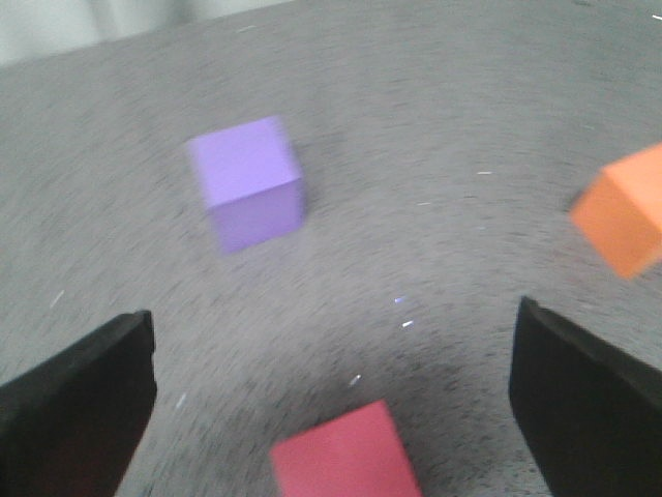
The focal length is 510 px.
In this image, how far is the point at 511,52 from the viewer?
0.495 m

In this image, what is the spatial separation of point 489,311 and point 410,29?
12.14 inches

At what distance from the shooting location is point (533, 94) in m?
0.463

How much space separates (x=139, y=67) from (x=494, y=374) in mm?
411

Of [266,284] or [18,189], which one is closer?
[266,284]

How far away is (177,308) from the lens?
13.84 inches

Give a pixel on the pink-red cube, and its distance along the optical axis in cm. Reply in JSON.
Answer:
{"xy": [347, 451], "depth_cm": 24.4}

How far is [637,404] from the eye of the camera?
6.8cm

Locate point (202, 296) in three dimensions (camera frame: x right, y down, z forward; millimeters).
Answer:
(-91, 50, 356)

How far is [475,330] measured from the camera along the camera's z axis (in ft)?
1.117

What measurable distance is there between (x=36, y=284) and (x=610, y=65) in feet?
1.719

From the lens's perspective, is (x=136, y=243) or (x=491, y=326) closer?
(x=491, y=326)

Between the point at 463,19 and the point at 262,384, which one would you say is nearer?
the point at 262,384

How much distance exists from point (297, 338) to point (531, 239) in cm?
18.7

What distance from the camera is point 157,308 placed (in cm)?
35.2

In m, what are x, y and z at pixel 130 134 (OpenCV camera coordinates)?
(-0.174, -0.079, 0.441)

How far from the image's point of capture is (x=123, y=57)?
0.495m

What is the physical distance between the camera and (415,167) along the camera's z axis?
0.418 meters
